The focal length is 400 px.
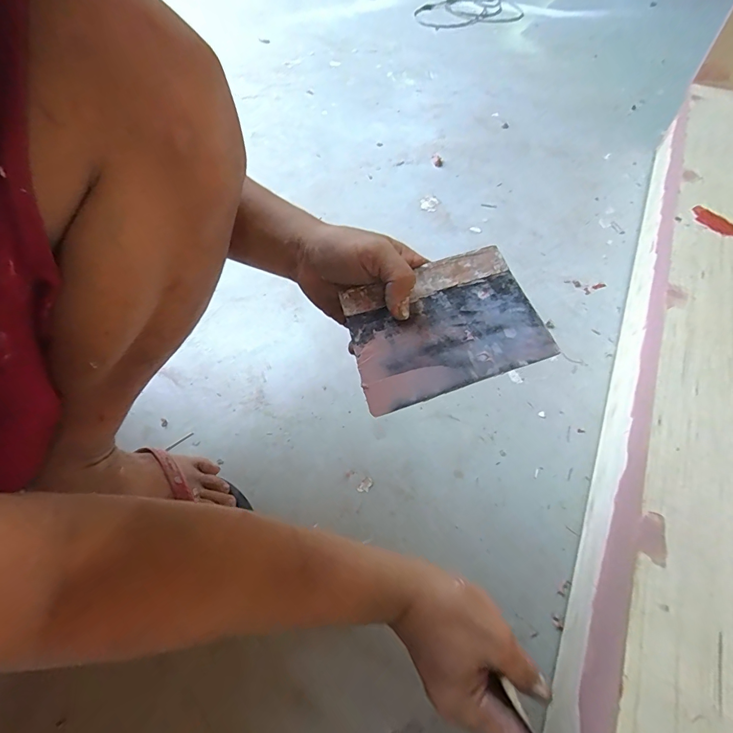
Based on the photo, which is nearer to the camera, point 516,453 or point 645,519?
point 645,519

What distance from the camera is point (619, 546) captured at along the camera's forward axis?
33.8 cm

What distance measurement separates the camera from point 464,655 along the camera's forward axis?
0.24m

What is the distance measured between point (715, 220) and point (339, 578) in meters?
0.67

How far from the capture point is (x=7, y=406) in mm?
270

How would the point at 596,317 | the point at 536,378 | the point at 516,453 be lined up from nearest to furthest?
1. the point at 516,453
2. the point at 536,378
3. the point at 596,317

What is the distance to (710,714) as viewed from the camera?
9.87 inches

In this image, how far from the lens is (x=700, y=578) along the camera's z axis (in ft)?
0.98

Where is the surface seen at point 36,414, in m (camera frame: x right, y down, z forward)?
(-0.244, 0.036, 0.297)

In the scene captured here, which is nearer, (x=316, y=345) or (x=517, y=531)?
(x=517, y=531)

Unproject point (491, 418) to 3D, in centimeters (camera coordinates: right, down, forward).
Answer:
(15.9, 6.6, 51.3)

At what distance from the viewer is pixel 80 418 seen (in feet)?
1.12

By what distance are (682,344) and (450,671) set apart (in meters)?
0.39

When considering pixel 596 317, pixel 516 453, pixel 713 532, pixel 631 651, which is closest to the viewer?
pixel 631 651

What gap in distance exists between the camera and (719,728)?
0.25m

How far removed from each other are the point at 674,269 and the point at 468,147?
0.65 metres

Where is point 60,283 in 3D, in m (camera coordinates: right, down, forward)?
(-0.175, -0.047, 0.231)

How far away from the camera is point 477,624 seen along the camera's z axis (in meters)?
0.24

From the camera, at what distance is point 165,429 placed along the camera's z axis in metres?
0.51

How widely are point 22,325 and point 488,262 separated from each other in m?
0.32

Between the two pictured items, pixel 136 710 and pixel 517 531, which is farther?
pixel 517 531

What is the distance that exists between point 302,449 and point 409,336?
25.8 cm

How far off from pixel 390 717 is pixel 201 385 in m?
0.42
